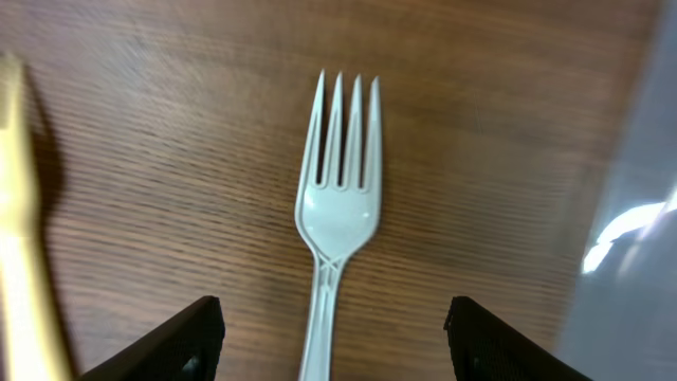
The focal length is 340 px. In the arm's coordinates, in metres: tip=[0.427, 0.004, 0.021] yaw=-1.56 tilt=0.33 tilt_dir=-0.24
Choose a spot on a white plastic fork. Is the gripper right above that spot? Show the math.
White plastic fork: pixel (336, 204)
Going straight down, the gripper lands at: (329, 271)
Offset right in the picture ≈ 0.002 m
Offset up in the picture ≈ 0.025 m
Picture right, in the arm's axes = (cos(yaw), sin(yaw)) = (cos(-1.56), sin(-1.56)) = (0.011, -1.000)
Picture up, in the arm's axes = (-sin(yaw), cos(yaw)) = (1.000, 0.011)
Move = offset right · picture right + offset up · picture up = 0.002 · (0.011, -1.000) + 0.025 · (1.000, 0.011) = (0.025, -0.002) m
Target = tip + move = (0.427, 0.004) + (0.025, -0.002) = (0.452, 0.002) m
Length of the move = √(0.025² + (-0.002)²) = 0.025 m
Lined up (within 0.02 m)? 0.025 ≥ 0.02, so no
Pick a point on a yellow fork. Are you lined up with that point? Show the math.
Yellow fork: pixel (36, 355)
Going straight down, the gripper lands at: (329, 271)
Offset right in the picture ≈ -0.104 m
Offset up in the picture ≈ -0.029 m
Picture right, in the arm's axes = (cos(yaw), sin(yaw)) = (cos(-1.56), sin(-1.56)) = (0.011, -1.000)
Picture up, in the arm's axes = (-sin(yaw), cos(yaw)) = (1.000, 0.011)
Move = offset right · picture right + offset up · picture up = -0.104 · (0.011, -1.000) + (-0.029) · (1.000, 0.011) = (-0.030, 0.104) m
Target = tip + move = (0.427, 0.004) + (-0.030, 0.104) = (0.397, 0.108) m
Length of the move = √((-0.030)² + 0.104²) = 0.108 m
Lined up (within 0.02 m)? 0.108 ≥ 0.02, so no
